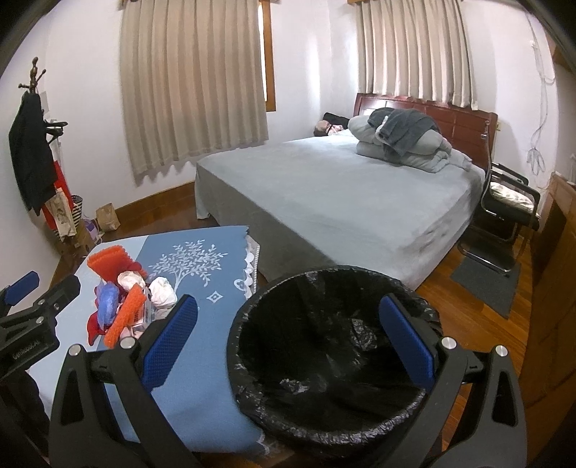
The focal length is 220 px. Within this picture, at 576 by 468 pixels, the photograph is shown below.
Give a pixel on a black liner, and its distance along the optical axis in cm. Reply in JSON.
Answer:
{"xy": [331, 356], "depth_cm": 40.9}

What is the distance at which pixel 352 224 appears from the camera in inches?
26.26

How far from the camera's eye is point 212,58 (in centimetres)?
157.1

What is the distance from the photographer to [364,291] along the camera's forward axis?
0.414 metres

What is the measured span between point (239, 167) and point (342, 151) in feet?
2.846

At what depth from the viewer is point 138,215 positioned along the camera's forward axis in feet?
6.328

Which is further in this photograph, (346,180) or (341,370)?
(346,180)

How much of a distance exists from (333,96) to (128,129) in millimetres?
2634

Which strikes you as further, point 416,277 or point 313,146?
point 313,146

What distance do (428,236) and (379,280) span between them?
1.645 feet

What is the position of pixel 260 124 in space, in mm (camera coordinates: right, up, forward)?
(-323, 1255, 2238)

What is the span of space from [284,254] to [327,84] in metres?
2.883

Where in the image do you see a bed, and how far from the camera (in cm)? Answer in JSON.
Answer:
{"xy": [342, 205], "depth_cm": 78.2}

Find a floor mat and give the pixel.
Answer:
[486,284]

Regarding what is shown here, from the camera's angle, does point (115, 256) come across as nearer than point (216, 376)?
No

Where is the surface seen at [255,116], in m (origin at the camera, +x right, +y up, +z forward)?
(-0.373, 1.328, 2.157)

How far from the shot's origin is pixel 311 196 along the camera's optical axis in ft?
2.867

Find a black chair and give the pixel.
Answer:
(504, 212)

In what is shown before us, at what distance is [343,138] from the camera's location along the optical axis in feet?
6.812

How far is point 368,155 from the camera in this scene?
1522 millimetres

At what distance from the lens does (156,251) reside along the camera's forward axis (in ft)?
1.755
